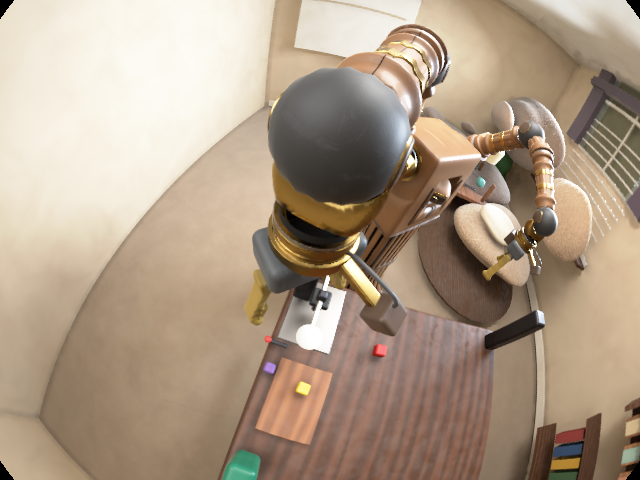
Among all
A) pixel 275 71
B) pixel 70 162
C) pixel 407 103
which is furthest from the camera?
pixel 275 71

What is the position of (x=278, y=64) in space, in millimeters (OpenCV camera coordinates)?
(-579, -2447, 2595)

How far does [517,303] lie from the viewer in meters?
1.80

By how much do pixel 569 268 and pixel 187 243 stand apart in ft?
11.56

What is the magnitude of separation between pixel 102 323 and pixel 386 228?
1886 millimetres

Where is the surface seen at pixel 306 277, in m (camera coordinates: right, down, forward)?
(-0.010, 0.029, 0.178)

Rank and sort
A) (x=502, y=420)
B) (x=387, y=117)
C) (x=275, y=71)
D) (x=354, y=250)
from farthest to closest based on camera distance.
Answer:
(x=275, y=71) → (x=502, y=420) → (x=354, y=250) → (x=387, y=117)

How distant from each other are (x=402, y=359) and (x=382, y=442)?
268mm

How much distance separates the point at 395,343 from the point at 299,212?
66.8cm

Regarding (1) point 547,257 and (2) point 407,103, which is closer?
(2) point 407,103

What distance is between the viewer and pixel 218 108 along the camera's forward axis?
2131 mm

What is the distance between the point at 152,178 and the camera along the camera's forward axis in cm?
161.6

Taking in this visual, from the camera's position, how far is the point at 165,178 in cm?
178.9

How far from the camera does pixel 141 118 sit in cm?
122.1

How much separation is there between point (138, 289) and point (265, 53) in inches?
123.53

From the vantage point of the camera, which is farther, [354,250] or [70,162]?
[70,162]

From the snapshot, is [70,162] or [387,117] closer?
[387,117]

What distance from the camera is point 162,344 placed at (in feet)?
3.73

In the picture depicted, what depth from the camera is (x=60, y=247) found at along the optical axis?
2.733 feet

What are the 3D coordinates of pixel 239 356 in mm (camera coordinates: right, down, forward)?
(-479, 693, 1220)

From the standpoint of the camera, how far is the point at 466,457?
423 mm

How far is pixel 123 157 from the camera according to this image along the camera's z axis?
121.1cm

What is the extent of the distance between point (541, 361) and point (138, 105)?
159.82 inches
